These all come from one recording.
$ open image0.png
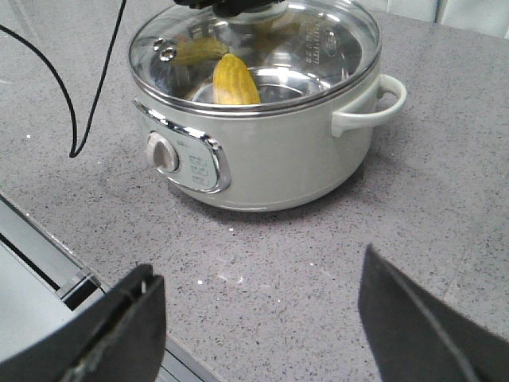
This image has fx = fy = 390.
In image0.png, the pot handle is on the right.
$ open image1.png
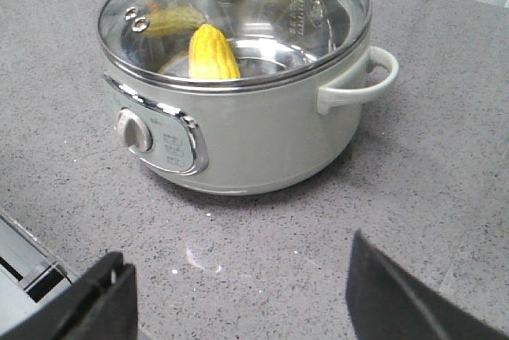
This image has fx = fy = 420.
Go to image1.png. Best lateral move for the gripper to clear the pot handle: left.
